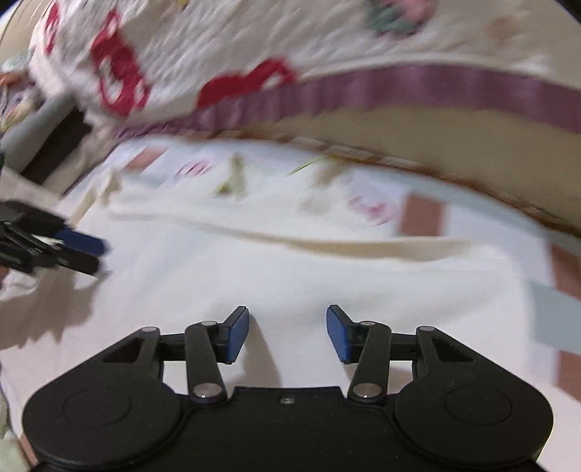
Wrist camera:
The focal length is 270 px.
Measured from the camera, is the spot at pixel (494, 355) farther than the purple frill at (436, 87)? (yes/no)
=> no
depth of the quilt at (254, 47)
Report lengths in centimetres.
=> 26.6 cm
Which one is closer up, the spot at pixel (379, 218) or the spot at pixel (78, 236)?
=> the spot at pixel (78, 236)
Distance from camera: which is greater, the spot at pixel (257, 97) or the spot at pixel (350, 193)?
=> the spot at pixel (257, 97)
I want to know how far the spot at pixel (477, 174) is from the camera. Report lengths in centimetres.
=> 25.5 cm
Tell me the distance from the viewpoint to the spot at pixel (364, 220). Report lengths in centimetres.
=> 23.9 cm
